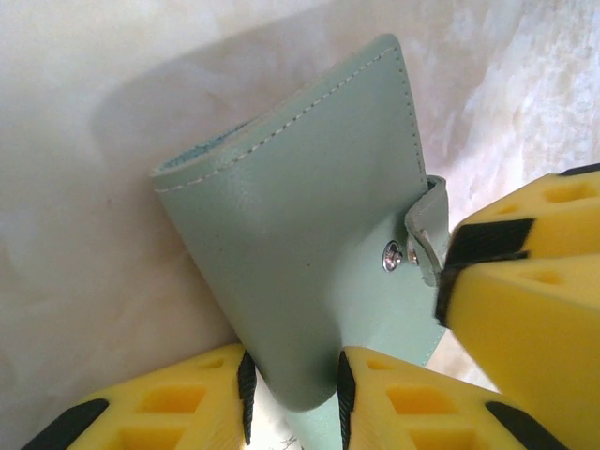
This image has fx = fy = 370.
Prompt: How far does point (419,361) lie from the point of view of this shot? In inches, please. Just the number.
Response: 5.0

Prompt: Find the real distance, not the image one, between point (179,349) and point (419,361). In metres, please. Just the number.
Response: 0.083

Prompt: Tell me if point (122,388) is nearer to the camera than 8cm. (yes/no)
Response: Yes

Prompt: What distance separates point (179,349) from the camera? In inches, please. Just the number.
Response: 3.3

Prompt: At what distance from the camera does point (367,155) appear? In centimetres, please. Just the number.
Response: 8.8

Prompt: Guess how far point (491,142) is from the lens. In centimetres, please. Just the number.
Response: 17.6

